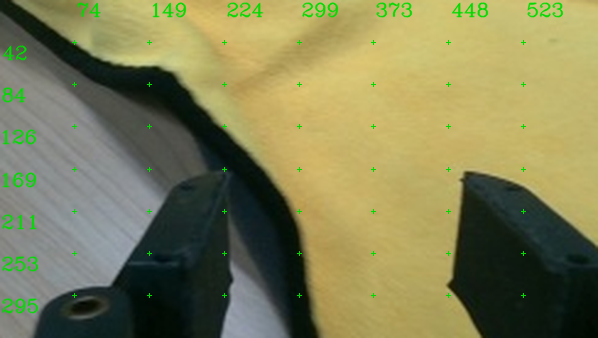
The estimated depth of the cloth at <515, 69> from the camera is 23.7 centimeters.
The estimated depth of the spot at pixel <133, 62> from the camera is 22.3 centimeters.
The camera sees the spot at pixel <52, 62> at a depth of 24.4 centimeters.
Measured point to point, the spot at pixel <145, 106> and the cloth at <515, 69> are 16.2 centimeters apart.
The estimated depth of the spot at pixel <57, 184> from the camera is 19.6 centimeters.
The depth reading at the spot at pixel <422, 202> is 18.8 centimeters.
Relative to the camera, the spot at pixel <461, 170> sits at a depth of 19.9 centimeters.
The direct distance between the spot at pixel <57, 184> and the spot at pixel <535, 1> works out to 24.1 centimeters.
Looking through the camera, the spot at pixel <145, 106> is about 22.2 centimeters away.
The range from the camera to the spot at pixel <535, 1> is 27.2 centimeters.
